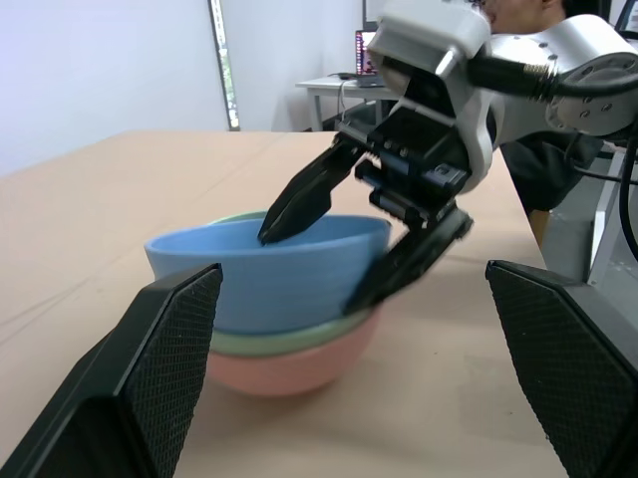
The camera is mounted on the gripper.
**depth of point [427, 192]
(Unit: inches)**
7.7 inches.

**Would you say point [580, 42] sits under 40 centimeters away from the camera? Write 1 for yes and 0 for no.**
1

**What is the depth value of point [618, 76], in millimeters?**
228 millimeters.

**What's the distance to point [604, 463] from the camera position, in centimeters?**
6.6 centimeters.

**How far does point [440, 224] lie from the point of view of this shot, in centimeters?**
19.5 centimeters.

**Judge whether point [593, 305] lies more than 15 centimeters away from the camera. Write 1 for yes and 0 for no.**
0

